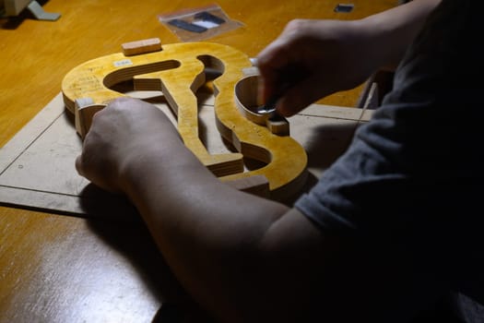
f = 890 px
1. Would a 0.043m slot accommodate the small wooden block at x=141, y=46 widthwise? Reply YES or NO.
YES
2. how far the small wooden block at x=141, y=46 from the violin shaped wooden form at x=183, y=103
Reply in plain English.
Taking depth into account, the small wooden block at x=141, y=46 and the violin shaped wooden form at x=183, y=103 are 0.17m apart.
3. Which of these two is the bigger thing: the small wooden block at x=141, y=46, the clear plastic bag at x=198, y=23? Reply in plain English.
Measured along its longest side, the larger of the small wooden block at x=141, y=46 and the clear plastic bag at x=198, y=23 is the clear plastic bag.
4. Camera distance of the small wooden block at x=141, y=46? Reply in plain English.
The depth of the small wooden block at x=141, y=46 is 1.29m.
